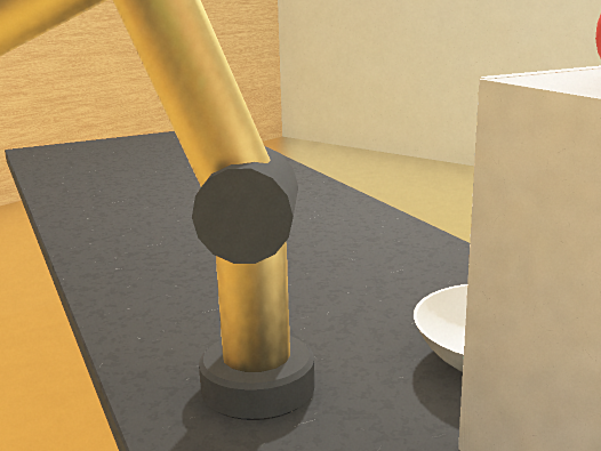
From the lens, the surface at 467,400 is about 52.7 cm away.
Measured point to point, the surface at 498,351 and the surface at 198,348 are 32.8 cm apart.
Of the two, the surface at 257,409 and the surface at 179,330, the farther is the surface at 179,330.
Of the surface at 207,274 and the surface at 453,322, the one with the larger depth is the surface at 207,274.
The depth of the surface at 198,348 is 71.2 cm.
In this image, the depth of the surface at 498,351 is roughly 48.5 cm.
